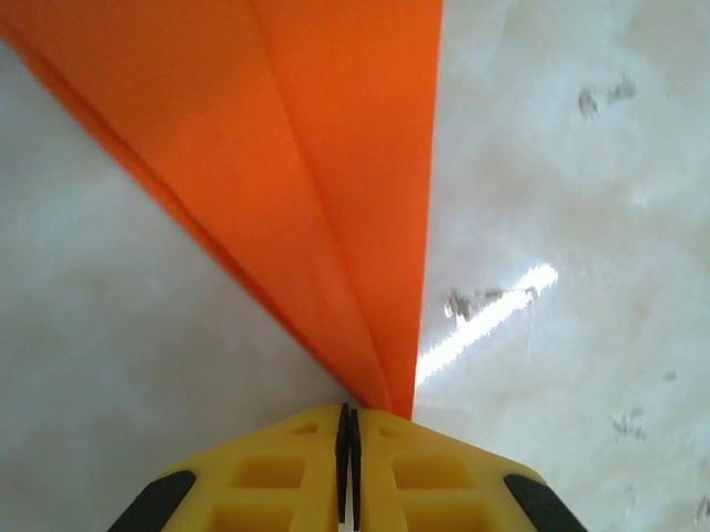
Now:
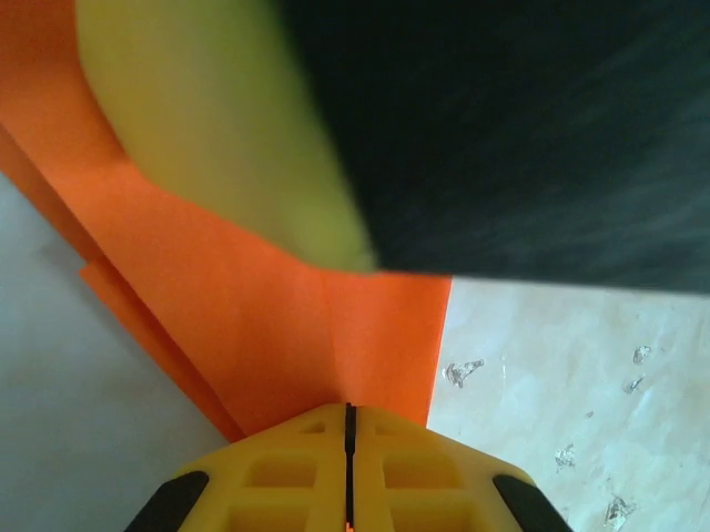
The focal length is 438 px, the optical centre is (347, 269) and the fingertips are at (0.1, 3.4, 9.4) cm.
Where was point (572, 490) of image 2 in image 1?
[642, 467]
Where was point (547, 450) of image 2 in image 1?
[600, 411]
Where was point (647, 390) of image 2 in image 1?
out of view
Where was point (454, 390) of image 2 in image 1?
[459, 322]
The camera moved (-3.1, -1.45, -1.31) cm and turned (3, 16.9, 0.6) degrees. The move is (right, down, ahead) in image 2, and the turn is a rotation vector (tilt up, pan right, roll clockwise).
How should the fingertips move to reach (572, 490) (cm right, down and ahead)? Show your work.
Match in image 1: (642, 467)
Lens distortion: small
Without the rotation = (642, 467) rotated by (-3, -16.9, -0.6) degrees = (488, 464)
Shift in x = 488 - 572 = -84 px
Pixels from centre = 488 - 347 = 141 px
Depth = (focal length * move right - pixels from centre * move ahead) / shift = (438 * (-3.1) - 141 * (-1.31)) / (-84) = (-1357.8 - (-184.71)) / (-84) = -1173.09 / (-84) = 14.0 cm
Right of the camera ≈ 7.3 cm
Down from the camera ≈ 7.2 cm
Offset = (right, down, depth) - fingertips = (7.3, 7.2, 14.0) - (0.1, 3.4, 9.4) = (7.2, 3.8, 4.6) cm
Between the fingers? no
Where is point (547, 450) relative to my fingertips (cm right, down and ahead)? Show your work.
Match in image 1: (600, 411)
Lens distortion: small
Without the rotation = (600, 411) rotated by (-3, -16.9, -0.6) degrees = (453, 417)
Shift in x = 453 - 547 = -94 px
Pixels from centre = 453 - 347 = 106 px
Depth = (focal length * move right - pixels from centre * move ahead) / shift = (438 * (-3.1) - 106 * (-1.31)) / (-94) = (-1357.8 - (-138.86)) / (-94) = -1218.94 / (-94) = 13.0 cm
Right of the camera = (x - centre x) * depth / focal length = (547 - 347) * 13.0 / 438 = 5.9 cm
Down from the camera = (y - centre y) * depth / focal length = (450 - 269) * 13.0 / 438 = 5.4 cm
Offset = (right, down, depth) - fingertips = (5.9, 5.4, 13.0) - (0.1, 3.4, 9.4) = (5.8, 2.0, 3.6) cm
Between the fingers? no
